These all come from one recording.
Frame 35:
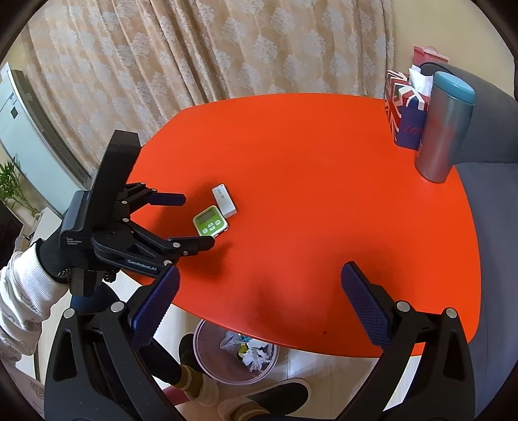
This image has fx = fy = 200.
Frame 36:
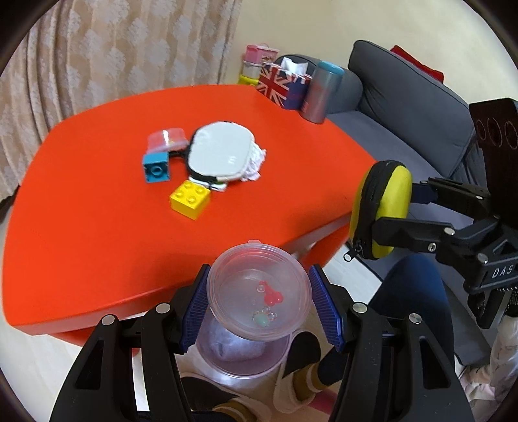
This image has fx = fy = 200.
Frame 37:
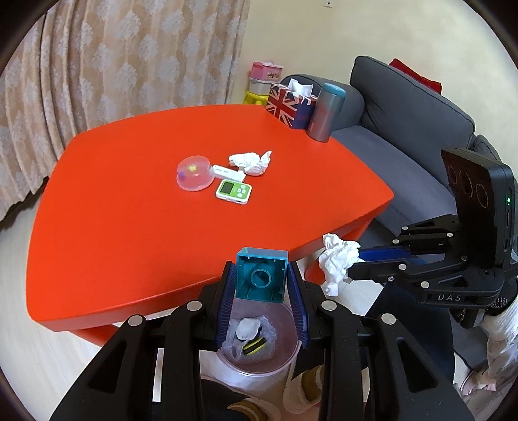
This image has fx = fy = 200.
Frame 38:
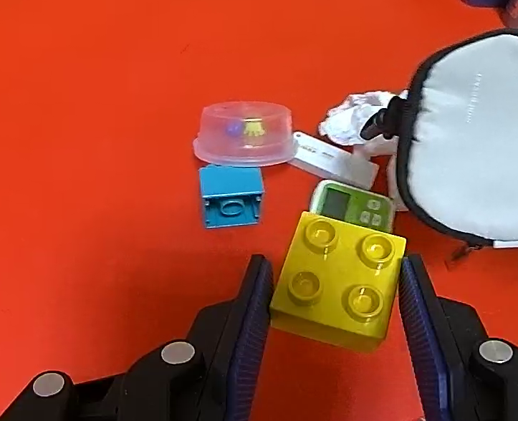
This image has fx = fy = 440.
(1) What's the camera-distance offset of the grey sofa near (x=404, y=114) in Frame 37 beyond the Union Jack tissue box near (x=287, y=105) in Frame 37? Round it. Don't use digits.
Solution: Twenty-three centimetres
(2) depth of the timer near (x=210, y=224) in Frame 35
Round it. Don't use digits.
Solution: Twenty-six centimetres
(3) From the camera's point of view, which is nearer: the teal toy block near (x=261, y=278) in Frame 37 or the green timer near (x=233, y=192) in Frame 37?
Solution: The teal toy block
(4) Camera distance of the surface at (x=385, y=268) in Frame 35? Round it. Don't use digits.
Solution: Seventeen centimetres
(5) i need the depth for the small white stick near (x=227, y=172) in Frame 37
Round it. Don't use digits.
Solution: Thirty-one centimetres
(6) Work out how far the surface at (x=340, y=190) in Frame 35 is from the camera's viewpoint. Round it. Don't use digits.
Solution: Twenty-five centimetres
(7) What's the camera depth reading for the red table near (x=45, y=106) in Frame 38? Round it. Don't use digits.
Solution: Twenty-eight centimetres
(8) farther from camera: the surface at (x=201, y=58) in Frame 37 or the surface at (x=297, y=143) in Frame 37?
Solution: The surface at (x=201, y=58) in Frame 37
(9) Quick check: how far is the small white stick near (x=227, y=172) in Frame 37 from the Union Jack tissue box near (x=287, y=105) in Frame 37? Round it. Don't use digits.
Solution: Thirty-three centimetres
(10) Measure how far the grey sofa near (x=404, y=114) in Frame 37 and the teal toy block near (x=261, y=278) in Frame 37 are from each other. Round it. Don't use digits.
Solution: One hundred eleven centimetres
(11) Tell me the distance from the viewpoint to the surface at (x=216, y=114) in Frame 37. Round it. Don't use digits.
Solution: Forty-nine centimetres
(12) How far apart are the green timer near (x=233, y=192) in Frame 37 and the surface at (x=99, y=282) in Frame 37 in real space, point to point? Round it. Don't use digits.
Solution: Twenty-two centimetres
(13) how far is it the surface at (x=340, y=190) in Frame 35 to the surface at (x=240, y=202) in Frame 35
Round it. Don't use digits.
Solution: Fourteen centimetres
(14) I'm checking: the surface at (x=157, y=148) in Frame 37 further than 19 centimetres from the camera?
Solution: Yep
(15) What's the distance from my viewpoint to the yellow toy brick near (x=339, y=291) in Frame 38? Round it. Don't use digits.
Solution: Eleven centimetres
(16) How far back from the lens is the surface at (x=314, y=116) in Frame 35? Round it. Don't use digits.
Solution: Thirty-seven centimetres
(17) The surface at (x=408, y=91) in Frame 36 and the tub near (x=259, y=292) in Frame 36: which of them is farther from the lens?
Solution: The surface at (x=408, y=91) in Frame 36
